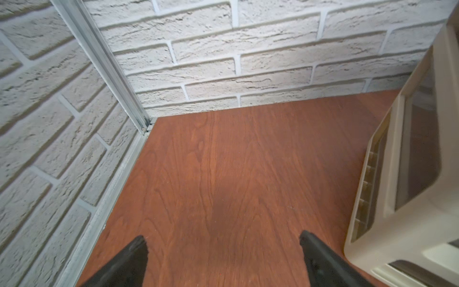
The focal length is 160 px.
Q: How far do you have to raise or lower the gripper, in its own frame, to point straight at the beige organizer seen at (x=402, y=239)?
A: 2.3 cm down
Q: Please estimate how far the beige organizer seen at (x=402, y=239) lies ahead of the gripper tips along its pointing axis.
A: ~1.6 cm
